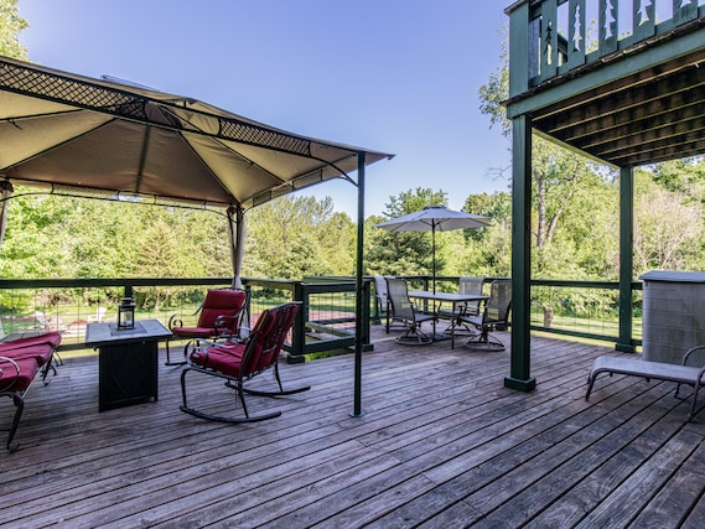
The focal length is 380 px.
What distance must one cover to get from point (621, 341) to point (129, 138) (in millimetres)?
6922

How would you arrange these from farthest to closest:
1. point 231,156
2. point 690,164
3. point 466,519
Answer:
point 690,164 > point 231,156 > point 466,519

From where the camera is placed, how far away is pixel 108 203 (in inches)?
713

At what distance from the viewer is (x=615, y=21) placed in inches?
122

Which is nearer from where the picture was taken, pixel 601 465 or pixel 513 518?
pixel 513 518

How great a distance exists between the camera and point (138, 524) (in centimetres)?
176

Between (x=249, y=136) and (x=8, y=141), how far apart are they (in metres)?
3.07

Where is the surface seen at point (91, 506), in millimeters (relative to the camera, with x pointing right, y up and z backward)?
(-1286, -1190, -1899)

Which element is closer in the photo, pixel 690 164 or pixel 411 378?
pixel 411 378

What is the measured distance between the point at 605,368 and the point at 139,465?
3.73 m

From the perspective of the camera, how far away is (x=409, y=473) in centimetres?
219

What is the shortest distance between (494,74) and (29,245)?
16679 millimetres

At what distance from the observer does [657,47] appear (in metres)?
2.86

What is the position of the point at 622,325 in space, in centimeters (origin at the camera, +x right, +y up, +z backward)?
(382, -86, -534)

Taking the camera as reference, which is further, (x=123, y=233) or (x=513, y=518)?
(x=123, y=233)

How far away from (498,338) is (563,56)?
408cm

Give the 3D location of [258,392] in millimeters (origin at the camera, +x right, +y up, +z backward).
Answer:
(-861, -1171, -3514)

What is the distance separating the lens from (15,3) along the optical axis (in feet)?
34.6

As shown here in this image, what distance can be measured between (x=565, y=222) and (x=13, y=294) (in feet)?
60.2

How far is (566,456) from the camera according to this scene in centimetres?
238

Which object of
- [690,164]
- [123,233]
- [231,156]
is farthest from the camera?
[123,233]

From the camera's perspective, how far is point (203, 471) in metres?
2.22

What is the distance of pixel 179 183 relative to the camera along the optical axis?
19.3 ft
